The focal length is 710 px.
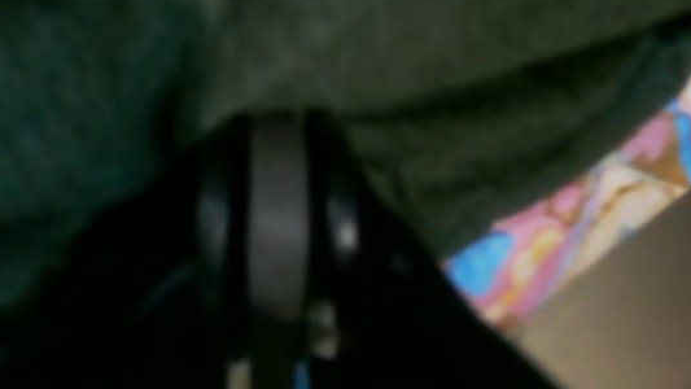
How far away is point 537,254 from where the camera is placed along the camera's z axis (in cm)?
16.0

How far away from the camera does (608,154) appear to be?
5.88 inches

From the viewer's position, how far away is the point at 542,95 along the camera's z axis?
5.45 inches

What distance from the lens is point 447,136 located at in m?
0.131

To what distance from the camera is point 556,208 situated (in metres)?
0.158

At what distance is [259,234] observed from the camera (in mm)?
90

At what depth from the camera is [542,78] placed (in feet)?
0.456

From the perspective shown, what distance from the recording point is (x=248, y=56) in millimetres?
109
